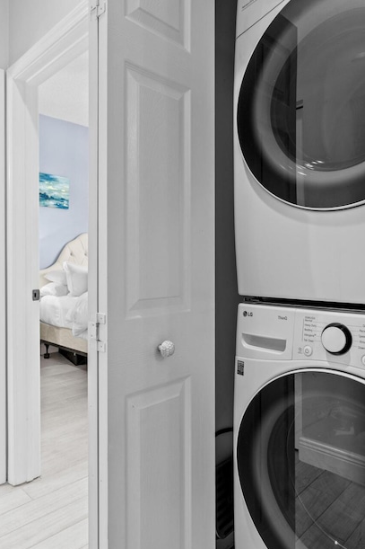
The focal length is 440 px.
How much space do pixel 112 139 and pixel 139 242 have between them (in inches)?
9.4

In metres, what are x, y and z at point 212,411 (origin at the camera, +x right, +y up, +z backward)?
(0.09, -0.39, -1.28)

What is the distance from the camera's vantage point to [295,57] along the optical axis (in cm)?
114

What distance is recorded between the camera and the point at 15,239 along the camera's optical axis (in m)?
2.18

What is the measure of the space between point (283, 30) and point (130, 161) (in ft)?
1.83

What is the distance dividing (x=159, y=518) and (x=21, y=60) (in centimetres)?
194

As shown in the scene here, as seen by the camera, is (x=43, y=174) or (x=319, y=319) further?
(x=43, y=174)

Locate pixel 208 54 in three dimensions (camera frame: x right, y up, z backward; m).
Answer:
(0.07, 0.62, -1.24)

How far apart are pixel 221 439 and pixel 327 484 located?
39 cm

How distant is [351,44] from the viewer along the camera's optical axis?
3.36 ft

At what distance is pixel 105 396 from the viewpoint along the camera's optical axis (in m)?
0.98

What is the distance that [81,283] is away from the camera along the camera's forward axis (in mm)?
4570

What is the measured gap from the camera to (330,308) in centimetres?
111

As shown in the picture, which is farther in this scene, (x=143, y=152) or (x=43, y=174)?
(x=43, y=174)

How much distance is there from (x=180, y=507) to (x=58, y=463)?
4.94 ft

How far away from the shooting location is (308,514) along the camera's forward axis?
3.74 feet

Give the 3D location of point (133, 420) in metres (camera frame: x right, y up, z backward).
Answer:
(-0.12, -0.34, -1.05)

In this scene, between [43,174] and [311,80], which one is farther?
[43,174]

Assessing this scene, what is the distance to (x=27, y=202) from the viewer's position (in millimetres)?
2207

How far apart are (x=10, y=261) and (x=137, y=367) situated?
4.49 feet

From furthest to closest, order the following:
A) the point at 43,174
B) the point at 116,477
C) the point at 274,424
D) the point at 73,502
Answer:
the point at 43,174
the point at 73,502
the point at 274,424
the point at 116,477

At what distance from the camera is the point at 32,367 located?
7.42ft

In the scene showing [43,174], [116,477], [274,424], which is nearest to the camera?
[116,477]
